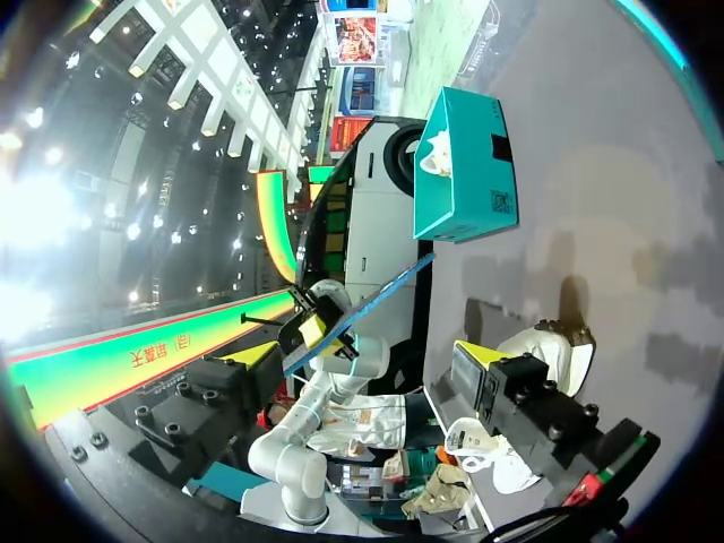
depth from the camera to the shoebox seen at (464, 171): 0.4 metres
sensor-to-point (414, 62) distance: 4.1 metres
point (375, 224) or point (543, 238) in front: point (543, 238)
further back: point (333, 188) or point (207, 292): point (207, 292)
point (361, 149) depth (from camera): 2.7 metres
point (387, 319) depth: 2.7 metres
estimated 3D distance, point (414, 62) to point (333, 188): 4.2 metres
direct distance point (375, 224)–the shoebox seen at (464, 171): 2.3 metres
